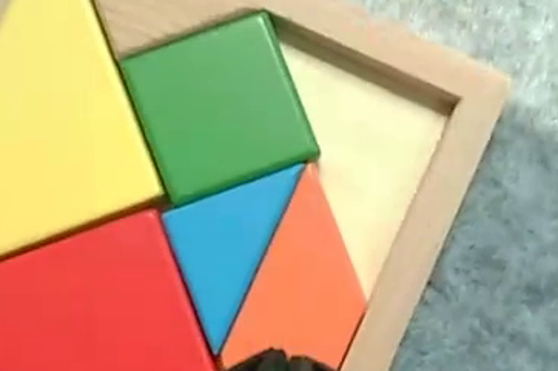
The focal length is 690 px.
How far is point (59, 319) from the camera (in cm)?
15.3
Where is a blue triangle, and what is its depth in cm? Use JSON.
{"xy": [227, 247], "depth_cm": 15.5}
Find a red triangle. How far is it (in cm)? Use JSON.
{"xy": [57, 322], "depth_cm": 15.3}
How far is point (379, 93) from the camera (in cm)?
16.6
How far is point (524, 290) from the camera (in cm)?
16.7
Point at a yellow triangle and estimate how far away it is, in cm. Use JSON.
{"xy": [26, 131], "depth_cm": 15.5}
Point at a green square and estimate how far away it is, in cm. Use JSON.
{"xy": [218, 100], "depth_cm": 15.6}
